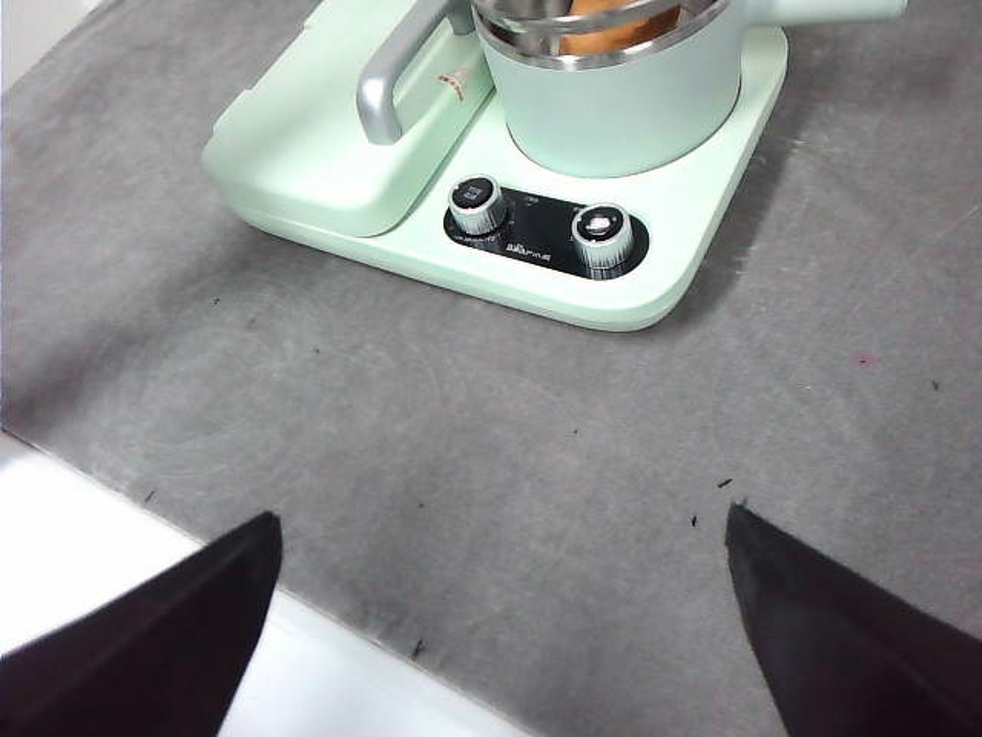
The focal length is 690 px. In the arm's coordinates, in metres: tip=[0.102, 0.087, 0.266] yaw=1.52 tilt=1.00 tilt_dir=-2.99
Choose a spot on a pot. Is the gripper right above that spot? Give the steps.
Pot: pixel (614, 108)
Where the gripper would land: (658, 727)
Error right in the image ≈ 0.022 m, after correcting for the viewing angle (in raw pixels, the point is left of the landing spot)
Error up in the image ≈ 0.292 m
Image right, in the arm's axes = (cos(yaw), sin(yaw)) = (cos(1.52), sin(1.52)) = (0.051, 0.999)
Image up, in the arm's axes = (-sin(yaw), cos(yaw)) = (-0.999, 0.051)
Move = error right × image right + error up × image up = 0.022 × (0.051, 0.999) + 0.292 × (-0.999, 0.051) = (-0.291, 0.037) m
Goal = tip + move = (0.102, 0.087) + (-0.291, 0.037) = (-0.189, 0.124) m
Distance to move = √((-0.291)² + 0.037²) = 0.293 m
Lined up (within 0.02 m)? 0.293 ≥ 0.02, so no
